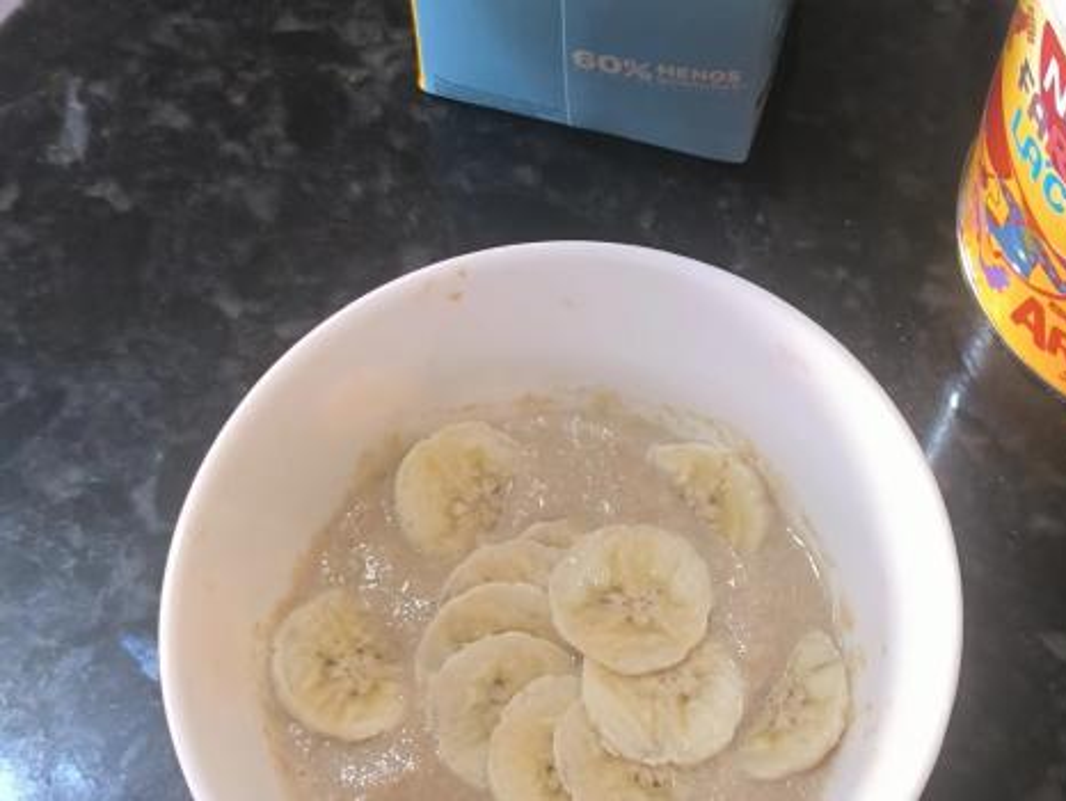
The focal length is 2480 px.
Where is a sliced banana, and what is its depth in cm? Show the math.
Position in the image: (632, 598)
Endpoints: (550, 589), (710, 607)
Span in pixels = √((710 − 550)² + (607 − 589)²) = 161 px
Actual span ≈ 2.9 cm
Distance = focal length × actual span / span in pixels = 2480 × 2.9 / 161 = 44.7 cm
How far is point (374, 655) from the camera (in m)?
0.437
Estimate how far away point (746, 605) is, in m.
0.454
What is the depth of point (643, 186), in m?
0.500
